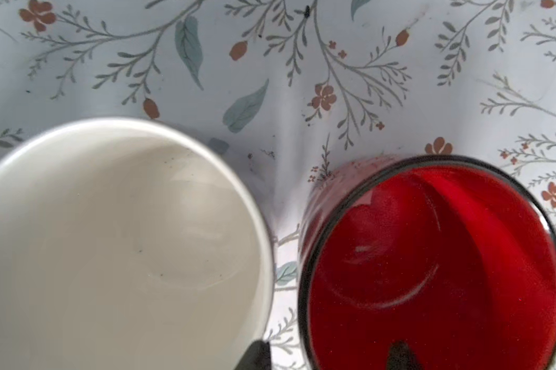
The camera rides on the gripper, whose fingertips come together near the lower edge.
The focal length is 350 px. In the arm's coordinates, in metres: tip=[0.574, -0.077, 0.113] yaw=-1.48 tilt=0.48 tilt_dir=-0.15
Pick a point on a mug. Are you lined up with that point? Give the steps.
Mug: pixel (154, 261)
Where the gripper would land: (321, 334)
Offset right in the picture ≈ -0.077 m
Offset up in the picture ≈ 0.001 m
Picture right, in the arm's axes = (cos(yaw), sin(yaw)) = (cos(-1.48), sin(-1.48)) = (0.091, -0.996)
Picture up, in the arm's axes = (-sin(yaw), cos(yaw)) = (0.996, 0.091)
Move = offset right × picture right + offset up × picture up = -0.077 × (0.091, -0.996) + 0.001 × (0.996, 0.091) = (-0.006, 0.077) m
Goal = tip + move = (0.574, -0.077) + (-0.006, 0.077) = (0.568, 0.000) m
Distance to move = √((-0.006)² + 0.077²) = 0.077 m
Lined up (within 0.02 m)? 0.077 ≥ 0.02, so no
